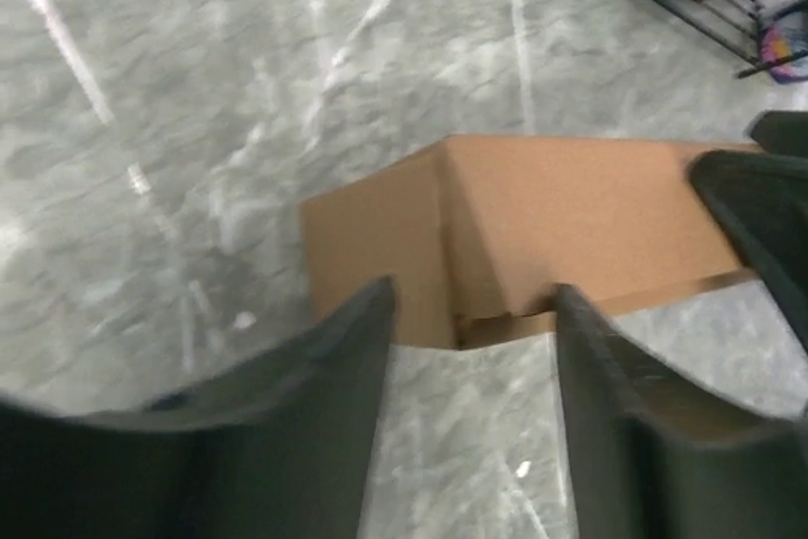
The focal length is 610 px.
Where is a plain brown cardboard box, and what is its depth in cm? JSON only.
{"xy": [477, 222], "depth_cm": 14.6}
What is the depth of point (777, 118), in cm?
24.5
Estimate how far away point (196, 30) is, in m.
0.207
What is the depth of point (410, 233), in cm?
16.5
